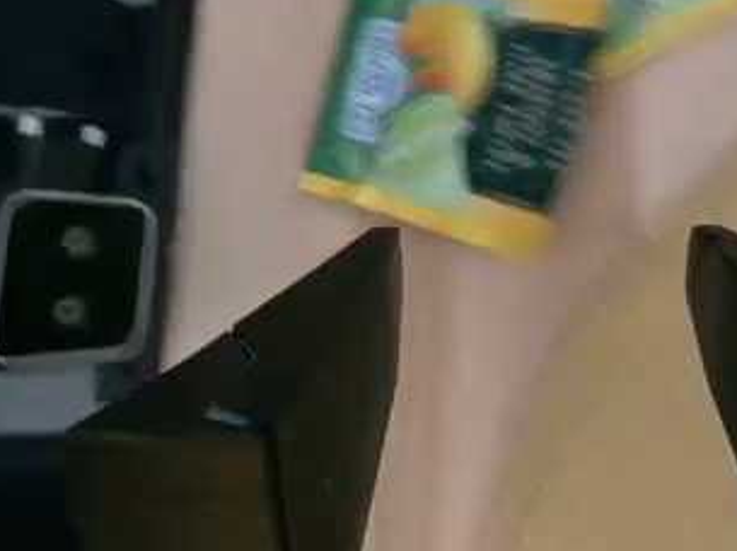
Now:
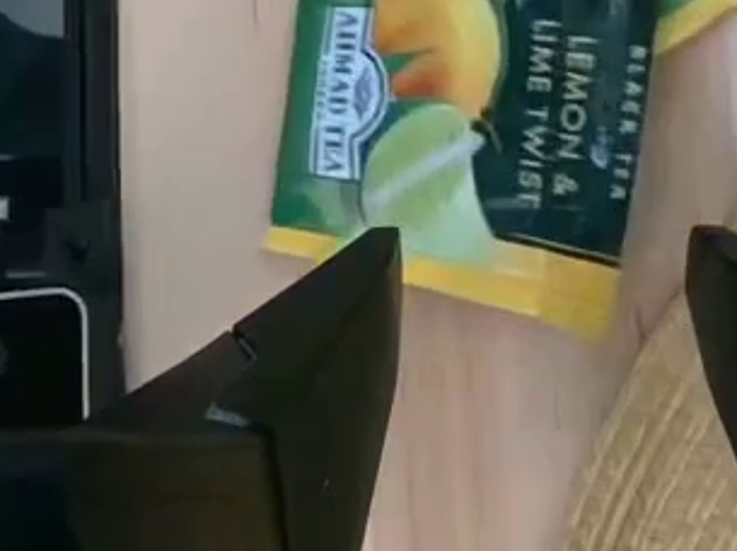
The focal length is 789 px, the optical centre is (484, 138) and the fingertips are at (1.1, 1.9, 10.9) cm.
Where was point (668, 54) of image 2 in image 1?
[604, 83]
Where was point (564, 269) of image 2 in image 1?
[514, 216]
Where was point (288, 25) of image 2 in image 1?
[338, 27]
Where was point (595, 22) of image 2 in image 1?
[554, 52]
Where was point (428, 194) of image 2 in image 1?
[426, 159]
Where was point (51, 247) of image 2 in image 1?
[126, 173]
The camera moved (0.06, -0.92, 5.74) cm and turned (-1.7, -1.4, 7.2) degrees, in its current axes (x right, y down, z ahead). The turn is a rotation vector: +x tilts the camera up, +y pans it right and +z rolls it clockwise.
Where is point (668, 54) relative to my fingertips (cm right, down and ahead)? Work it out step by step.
Match in image 1: (604, 83)
Lens distortion: small
Without the rotation = (604, 83) rotated by (1.7, 1.4, -7.2) degrees = (615, 43)
Parallax in x = 615 - 668 = -53 px
Pixels from centre = 615 - 484 = 131 px
Depth = (focal length * move right - pixels from centre * move ahead) / parallax = (789 * 0.06 - 131 * 5.74) / (-53) = (47.34 - 751.94) / (-53) = -704.6 / (-53) = 13.3 cm
Right of the camera = (x - centre x) * depth / focal length = (668 - 484) * 13.3 / 789 = 3.1 cm
Down from the camera = (y - centre y) * depth / focal length = (54 - 138) * 13.3 / 789 = -1.4 cm
Offset = (right, down, depth) - fingertips = (3.1, -1.4, 13.3) - (1.1, 1.9, 10.9) = (2.0, -3.3, 2.4) cm
Would closing now pinch that exact spot? no
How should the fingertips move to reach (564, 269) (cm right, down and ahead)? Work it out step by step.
Match in image 1: (514, 216)
Lens distortion: small
Without the rotation = (514, 216) rotated by (1.7, 1.4, -7.2) degrees = (541, 187)
Parallax in y = 187 - 269 = -82 px
Pixels from centre = 187 - 138 = 49 px
Depth = (focal length * move down - pixels from centre * move ahead) / parallax = (789 * (-0.92) - 49 * 5.74) / (-82) = (-725.88 - 281.26) / (-82) = -1007.14 / (-82) = 12.3 cm
Right of the camera = (x - centre x) * depth / focal length = (564 - 484) * 12.3 / 789 = 1.2 cm
Down from the camera = (y - centre y) * depth / focal length = (269 - 138) * 12.3 / 789 = 2.0 cm
Offset = (right, down, depth) - fingertips = (1.2, 2.0, 12.3) - (1.1, 1.9, 10.9) = (0.1, 0.1, 1.4) cm
Would closing now pinch that exact spot? maybe
